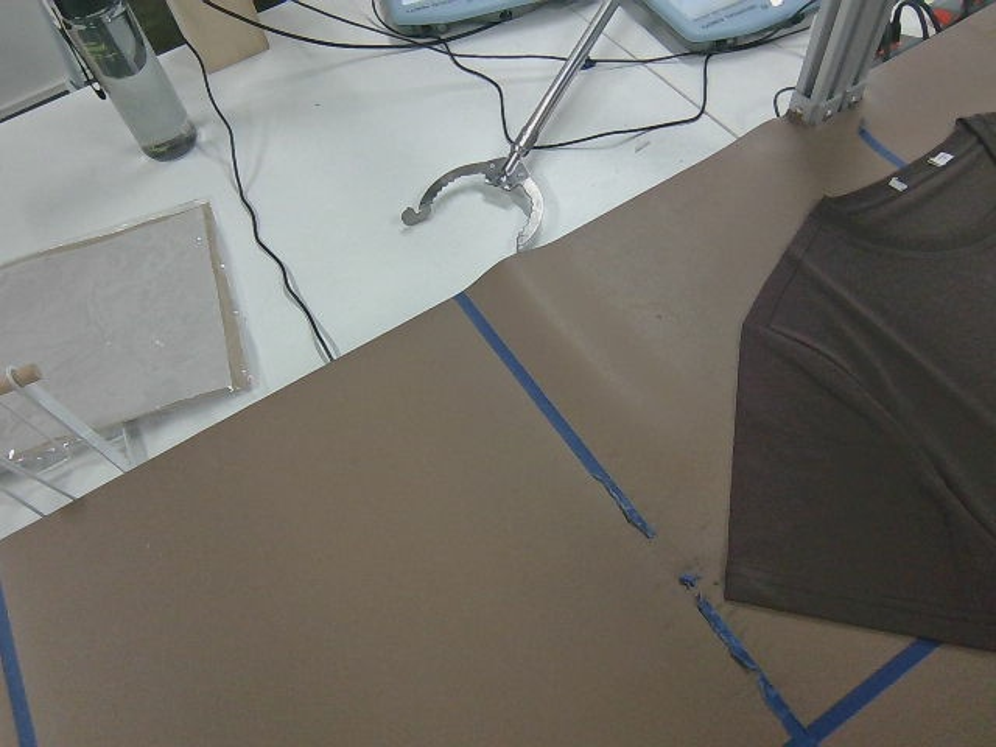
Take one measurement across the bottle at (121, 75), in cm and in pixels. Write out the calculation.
Actual size: about 6.4 cm
Edges: (102, 86), (154, 58)
Size in pixels = sqrt((154 - 102)^2 + (86 - 58)^2) = 59 px
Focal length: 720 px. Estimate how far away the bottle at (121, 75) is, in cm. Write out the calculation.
Depth = focal length * actual size / size in pixels = 720 * 6.4 / 59 = 78.1 cm
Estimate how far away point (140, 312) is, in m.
0.751
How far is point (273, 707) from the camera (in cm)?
45.2
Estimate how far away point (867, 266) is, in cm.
58.9
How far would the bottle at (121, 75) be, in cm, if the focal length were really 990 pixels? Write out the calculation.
Depth = focal length * actual size / size in pixels = 990 * 6.4 / 59 = 107.4 cm
